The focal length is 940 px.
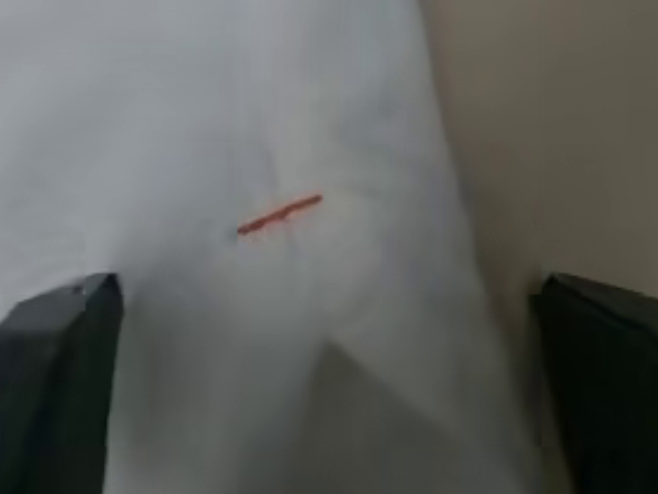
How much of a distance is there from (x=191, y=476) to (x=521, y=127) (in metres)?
0.052

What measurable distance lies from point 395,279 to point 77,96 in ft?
0.137

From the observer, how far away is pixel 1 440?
0.068 m

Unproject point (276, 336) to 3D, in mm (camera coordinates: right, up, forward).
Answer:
(-6, -10, 103)

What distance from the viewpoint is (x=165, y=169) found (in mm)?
106

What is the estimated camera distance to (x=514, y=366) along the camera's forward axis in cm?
10.1

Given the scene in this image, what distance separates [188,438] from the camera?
10.2 centimetres

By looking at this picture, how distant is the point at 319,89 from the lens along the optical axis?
10.4cm

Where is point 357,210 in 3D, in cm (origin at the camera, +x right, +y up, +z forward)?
(0.3, 0.4, 10.2)

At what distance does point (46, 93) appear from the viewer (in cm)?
10.6

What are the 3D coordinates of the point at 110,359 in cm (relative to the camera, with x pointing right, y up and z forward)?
(-2.3, -1.2, 9.5)

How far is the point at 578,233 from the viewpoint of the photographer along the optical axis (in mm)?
103

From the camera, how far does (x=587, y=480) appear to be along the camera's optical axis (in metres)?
0.091

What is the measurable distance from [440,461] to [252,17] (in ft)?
0.173

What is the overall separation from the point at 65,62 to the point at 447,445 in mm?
60

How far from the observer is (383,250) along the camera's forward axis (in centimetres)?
10.2

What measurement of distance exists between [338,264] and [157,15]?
3.5cm

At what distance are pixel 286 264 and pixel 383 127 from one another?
18 millimetres
